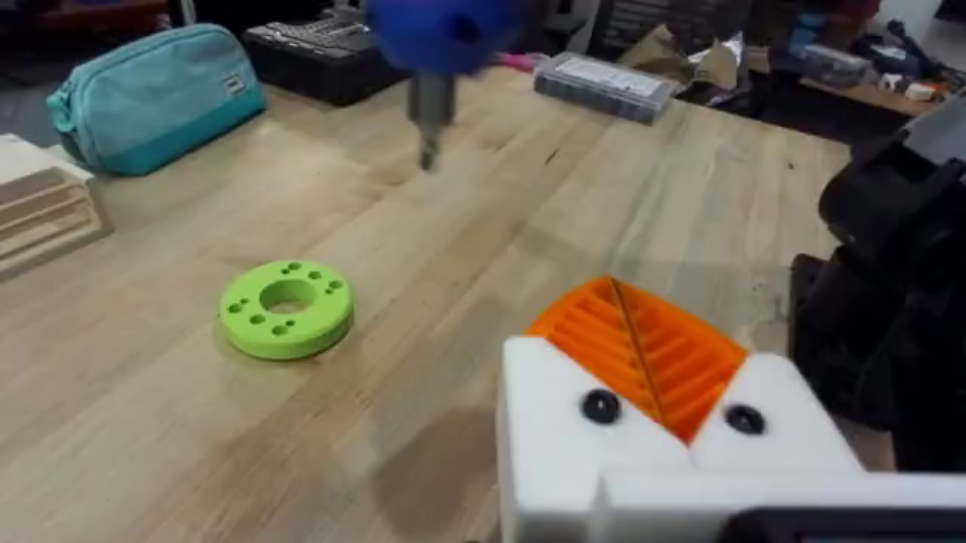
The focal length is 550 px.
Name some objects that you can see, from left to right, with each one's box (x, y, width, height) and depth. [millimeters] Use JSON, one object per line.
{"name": "teal pencil case", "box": [47, 24, 219, 151], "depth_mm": 514}
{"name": "green plastic ring", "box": [219, 261, 134, 99], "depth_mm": 400}
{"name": "black electronic device", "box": [243, 9, 163, 97], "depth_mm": 672}
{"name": "brown cardboard piece", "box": [619, 24, 119, 66], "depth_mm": 1107}
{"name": "black electronic device", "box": [789, 98, 177, 374], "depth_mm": 381}

